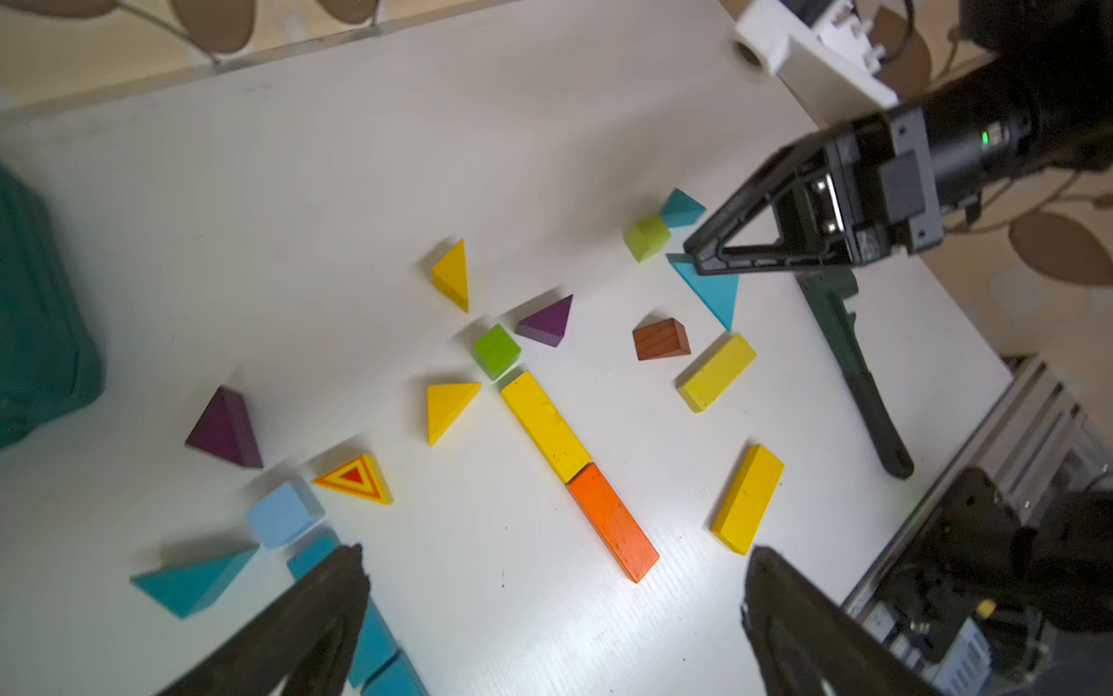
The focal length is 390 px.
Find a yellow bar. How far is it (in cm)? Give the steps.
Pixel: (535, 412)
Endpoints: (513, 381), (578, 472)
Apparent size = √((578 − 513)² + (472 − 381)²) = 112 px
Real size ≈ 8.9 cm
Depth = focal length × real size / apparent size = 390 × 8.9 / 112 = 31.0 cm
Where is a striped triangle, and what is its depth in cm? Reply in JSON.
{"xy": [357, 479], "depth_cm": 27.2}
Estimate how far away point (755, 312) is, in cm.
42.4
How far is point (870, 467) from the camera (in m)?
0.40
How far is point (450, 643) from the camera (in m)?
0.28
